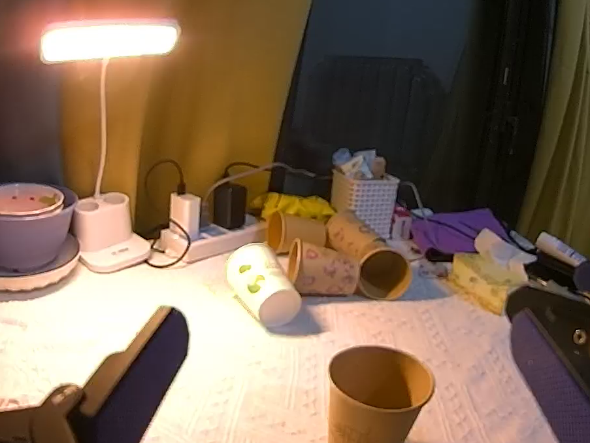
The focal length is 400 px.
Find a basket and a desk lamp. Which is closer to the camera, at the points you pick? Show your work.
Basket: at (368, 198), depth ≈ 71.0 cm
Desk lamp: at (104, 233), depth ≈ 47.5 cm
Depths: 47.5 < 71.0
Answer: desk lamp
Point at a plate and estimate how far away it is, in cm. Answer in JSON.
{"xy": [16, 198], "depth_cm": 40.2}
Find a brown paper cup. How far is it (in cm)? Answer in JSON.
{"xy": [379, 387], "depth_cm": 27.8}
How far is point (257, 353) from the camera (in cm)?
37.1
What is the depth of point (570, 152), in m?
1.126
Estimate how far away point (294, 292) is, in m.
0.421
